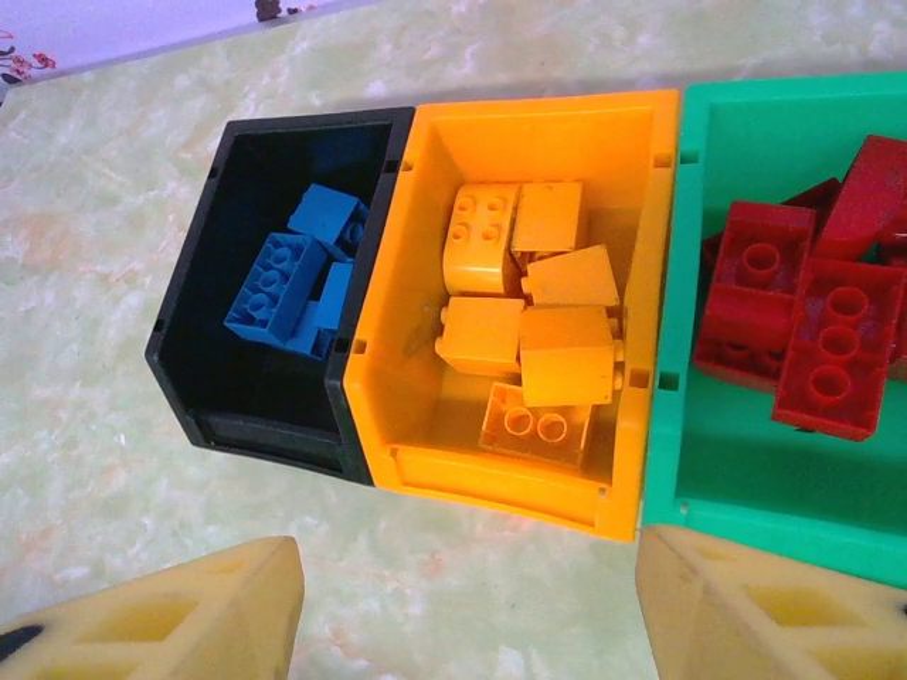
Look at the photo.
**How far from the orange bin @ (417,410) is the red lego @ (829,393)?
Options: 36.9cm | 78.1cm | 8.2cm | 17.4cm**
17.4cm

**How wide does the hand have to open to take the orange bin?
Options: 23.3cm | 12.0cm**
12.0cm

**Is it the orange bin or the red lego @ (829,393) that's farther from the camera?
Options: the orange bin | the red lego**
the orange bin

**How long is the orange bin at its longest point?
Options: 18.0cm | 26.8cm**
18.0cm

